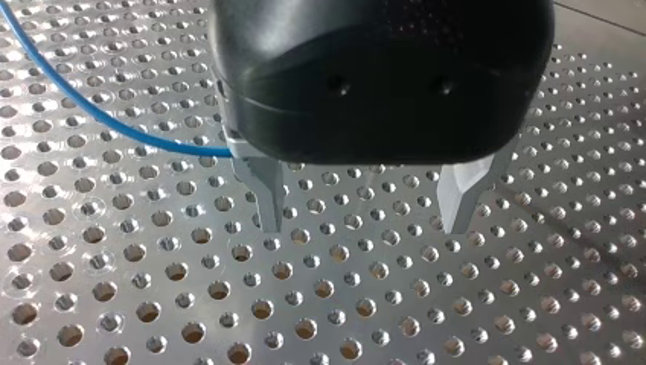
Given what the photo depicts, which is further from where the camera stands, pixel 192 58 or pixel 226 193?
pixel 192 58

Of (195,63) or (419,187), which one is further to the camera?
(195,63)

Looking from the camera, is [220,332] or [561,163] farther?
[561,163]

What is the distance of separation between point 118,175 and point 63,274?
5.2 cm

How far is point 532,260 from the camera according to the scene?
0.748 ft

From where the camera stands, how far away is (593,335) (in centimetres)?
20.8

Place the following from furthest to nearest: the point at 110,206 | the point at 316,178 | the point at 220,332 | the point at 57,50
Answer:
the point at 57,50 → the point at 316,178 → the point at 110,206 → the point at 220,332

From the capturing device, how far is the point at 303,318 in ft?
0.622

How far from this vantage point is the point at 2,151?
8.62 inches

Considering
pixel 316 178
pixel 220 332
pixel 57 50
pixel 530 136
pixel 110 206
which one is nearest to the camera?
pixel 220 332

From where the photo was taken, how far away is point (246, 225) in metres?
0.212

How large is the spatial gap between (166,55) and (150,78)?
0.021 m

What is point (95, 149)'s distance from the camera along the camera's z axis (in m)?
0.225

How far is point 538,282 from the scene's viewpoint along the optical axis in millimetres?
221

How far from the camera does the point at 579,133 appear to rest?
0.298 m

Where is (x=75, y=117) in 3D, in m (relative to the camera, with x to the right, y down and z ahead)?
(-0.128, -0.040, 0.235)

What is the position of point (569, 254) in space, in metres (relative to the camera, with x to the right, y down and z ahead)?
(0.121, 0.029, 0.234)

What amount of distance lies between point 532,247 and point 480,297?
0.148 ft

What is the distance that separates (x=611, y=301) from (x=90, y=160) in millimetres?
257

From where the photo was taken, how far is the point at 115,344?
17.3 centimetres

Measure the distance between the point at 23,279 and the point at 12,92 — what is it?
11.3 centimetres

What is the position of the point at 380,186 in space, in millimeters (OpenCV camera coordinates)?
(27, -5, 241)

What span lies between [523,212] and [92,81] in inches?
9.56
